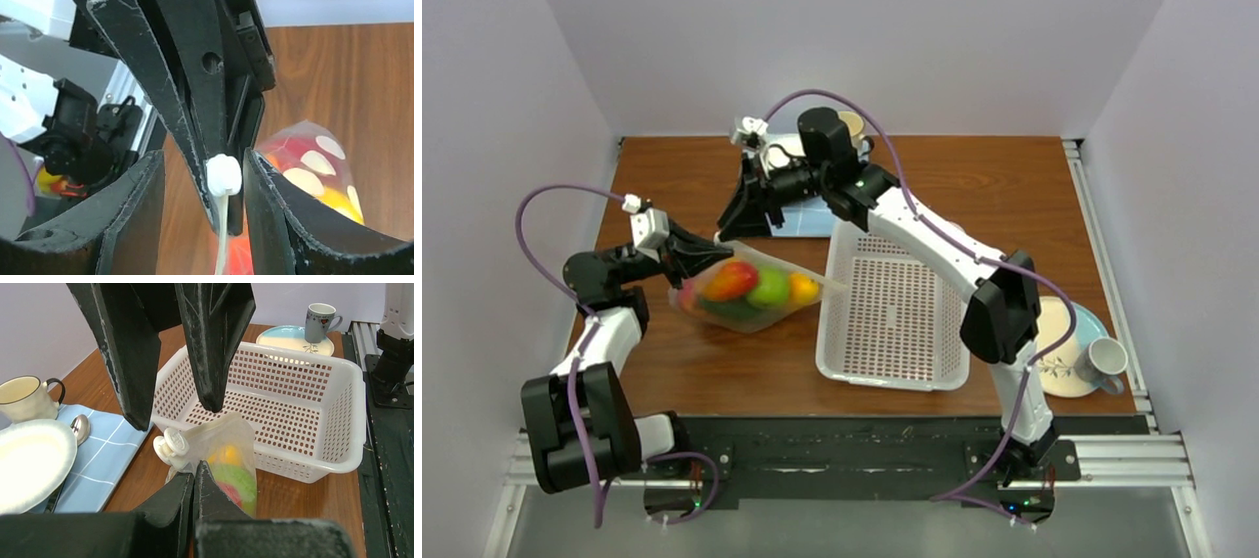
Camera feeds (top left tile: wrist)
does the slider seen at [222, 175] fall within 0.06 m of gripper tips Yes.
